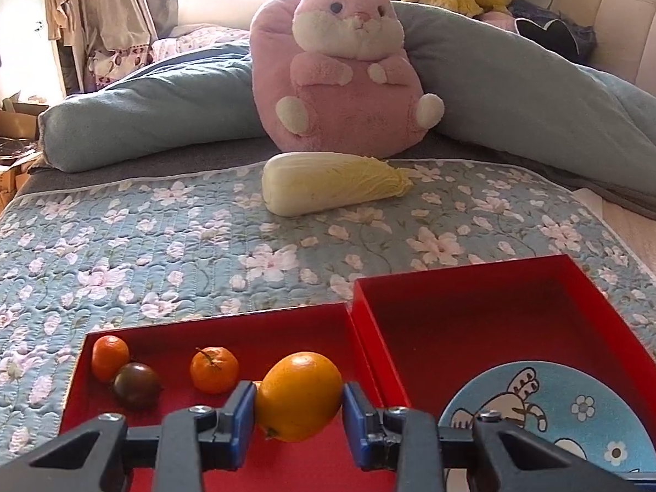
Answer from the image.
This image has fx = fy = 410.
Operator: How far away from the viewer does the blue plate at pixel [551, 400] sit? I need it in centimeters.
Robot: Approximately 29.1cm.
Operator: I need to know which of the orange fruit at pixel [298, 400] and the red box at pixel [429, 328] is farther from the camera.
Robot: The red box is farther.
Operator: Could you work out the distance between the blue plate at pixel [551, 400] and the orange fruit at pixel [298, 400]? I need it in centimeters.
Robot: approx 26.4cm
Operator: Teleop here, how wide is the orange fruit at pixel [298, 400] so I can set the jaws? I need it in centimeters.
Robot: 3.6cm wide.
